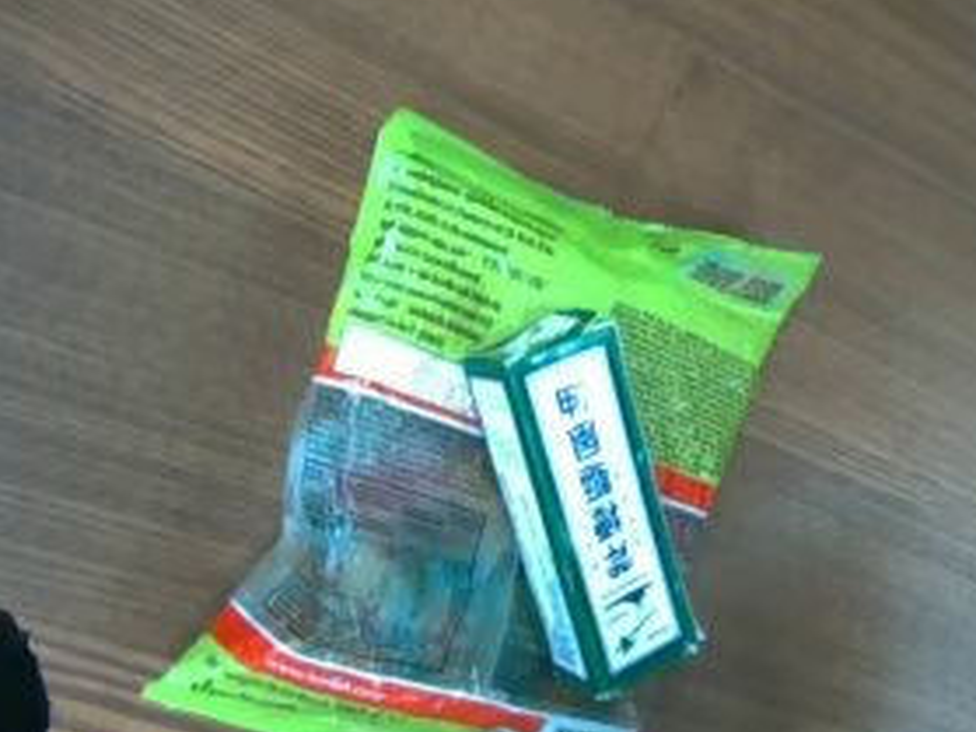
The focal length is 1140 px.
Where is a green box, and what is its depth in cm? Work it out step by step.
Location: (550, 387)
Endpoints: (534, 327), (635, 681)
Size in the image = sqrt((635 - 534)**2 + (681 - 327)**2) = 368 px
True size ~ 9.7 cm
Depth = focal length * true size / size in the image = 1140 * 9.7 / 368 = 30.0 cm
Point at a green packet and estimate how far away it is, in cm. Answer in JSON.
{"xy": [372, 653], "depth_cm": 28.2}
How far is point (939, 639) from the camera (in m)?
0.399
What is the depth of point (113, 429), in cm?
28.7
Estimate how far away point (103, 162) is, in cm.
28.6
